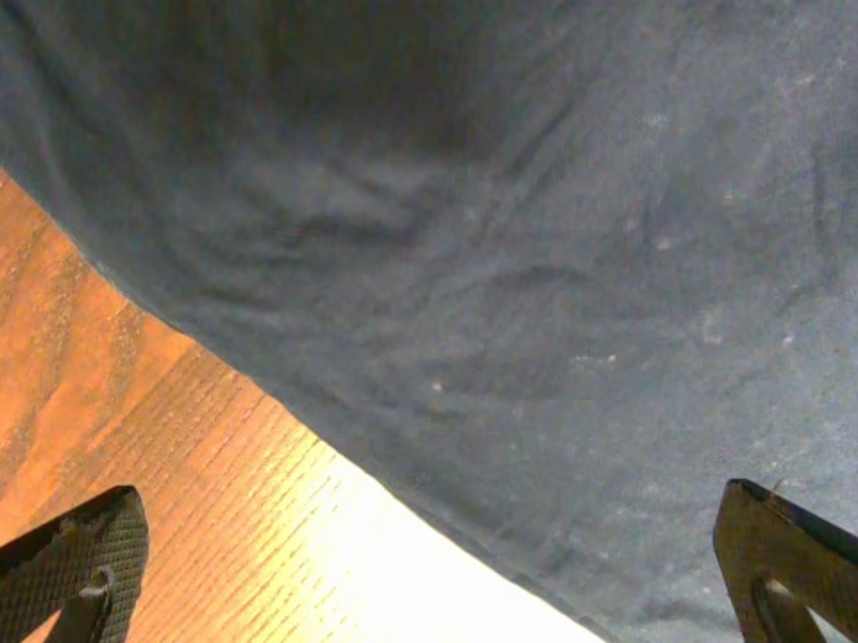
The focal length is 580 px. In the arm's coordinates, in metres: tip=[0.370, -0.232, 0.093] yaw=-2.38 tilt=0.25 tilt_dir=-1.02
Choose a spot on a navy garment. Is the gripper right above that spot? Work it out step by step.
Navy garment: at (580, 240)
Where the gripper would land: (411, 371)
Gap right in the image: about 0.052 m
Gap up in the image: about 0.043 m
Image right, in the arm's axes = (cos(yaw), sin(yaw)) = (cos(-2.38), sin(-2.38)) = (-0.724, -0.690)
Image up, in the arm's axes = (-sin(yaw), cos(yaw)) = (0.690, -0.724)
Move = gap right * image right + gap up * image up = 0.052 * (-0.724, -0.690) + 0.043 * (0.690, -0.724) = (-0.008, -0.067) m
Goal = tip + move = (0.370, -0.232) + (-0.008, -0.067) = (0.362, -0.299) m
Length of the move = sqrt((-0.008)^2 + (-0.067)^2) = 0.067 m
Lined up (within 0.02 m)? 0.067 >= 0.02, so no
